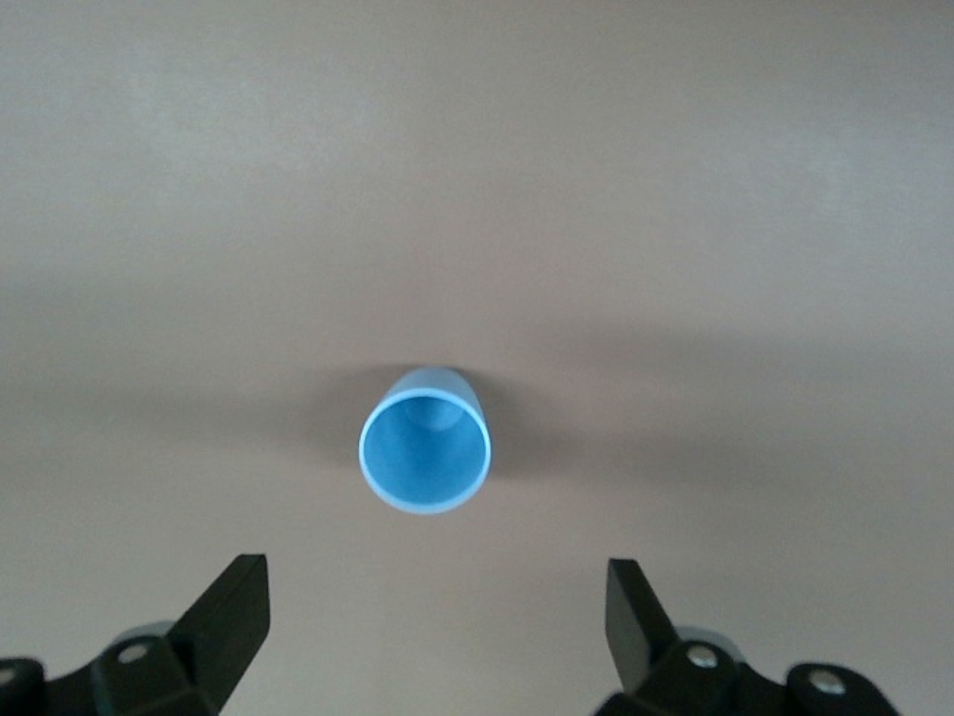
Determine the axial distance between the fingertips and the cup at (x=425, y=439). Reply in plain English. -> The cup at (x=425, y=439): 27.4 cm.
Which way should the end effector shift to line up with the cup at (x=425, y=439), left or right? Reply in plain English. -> My answer: left.
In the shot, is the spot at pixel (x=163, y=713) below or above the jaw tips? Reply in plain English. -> The spot at pixel (x=163, y=713) appears below the jaw tips in the shot.
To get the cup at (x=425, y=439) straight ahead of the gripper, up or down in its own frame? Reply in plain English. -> Go down.
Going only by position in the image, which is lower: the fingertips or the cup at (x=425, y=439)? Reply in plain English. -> In the image, the fingertips appear lower than the cup at (x=425, y=439).
